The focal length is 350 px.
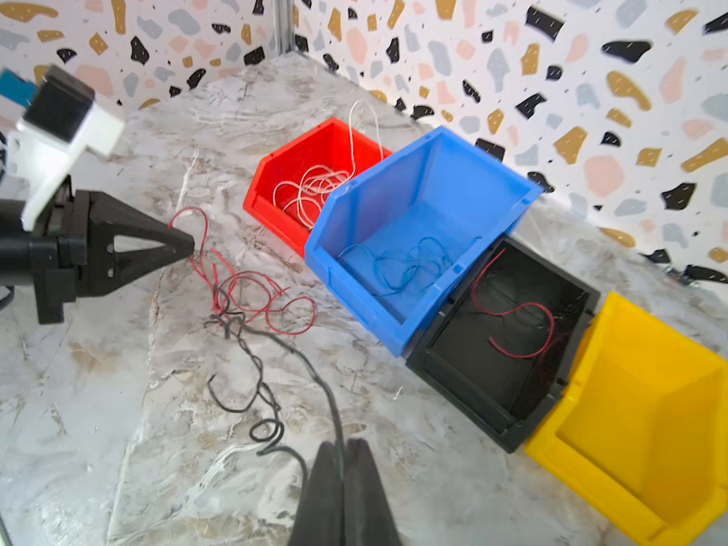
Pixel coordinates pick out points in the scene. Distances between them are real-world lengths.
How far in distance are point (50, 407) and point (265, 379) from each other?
7.95 inches

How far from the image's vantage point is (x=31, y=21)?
0.47m

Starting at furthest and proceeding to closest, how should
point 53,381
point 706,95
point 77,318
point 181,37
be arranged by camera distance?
point 181,37 → point 706,95 → point 77,318 → point 53,381

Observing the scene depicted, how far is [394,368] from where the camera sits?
39.6cm

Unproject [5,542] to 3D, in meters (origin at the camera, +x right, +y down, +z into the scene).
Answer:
(-0.285, 0.199, 0.272)

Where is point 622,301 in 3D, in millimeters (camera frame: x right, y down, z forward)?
(271, 27, 388)

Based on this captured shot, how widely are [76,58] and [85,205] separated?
49.1 centimetres

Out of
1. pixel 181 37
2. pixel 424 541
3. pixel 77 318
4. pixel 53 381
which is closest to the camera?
pixel 424 541

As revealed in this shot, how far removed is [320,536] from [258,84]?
76.0 centimetres

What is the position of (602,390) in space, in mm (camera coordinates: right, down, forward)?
(264, 121, 413)

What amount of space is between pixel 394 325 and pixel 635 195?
437 mm

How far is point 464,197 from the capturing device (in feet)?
1.62

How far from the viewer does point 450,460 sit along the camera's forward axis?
0.35 meters

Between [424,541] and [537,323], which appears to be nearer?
[424,541]

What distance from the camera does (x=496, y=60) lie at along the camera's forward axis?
0.56 meters

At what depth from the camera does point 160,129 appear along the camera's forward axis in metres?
0.57

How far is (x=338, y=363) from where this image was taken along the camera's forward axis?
1.281ft

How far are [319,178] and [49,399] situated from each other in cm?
39.3

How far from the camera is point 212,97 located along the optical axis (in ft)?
2.09

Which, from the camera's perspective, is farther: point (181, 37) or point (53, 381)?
point (181, 37)

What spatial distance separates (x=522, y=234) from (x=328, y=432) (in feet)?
1.27

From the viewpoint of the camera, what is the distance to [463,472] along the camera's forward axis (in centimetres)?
34.9

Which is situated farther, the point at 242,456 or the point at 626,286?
the point at 626,286
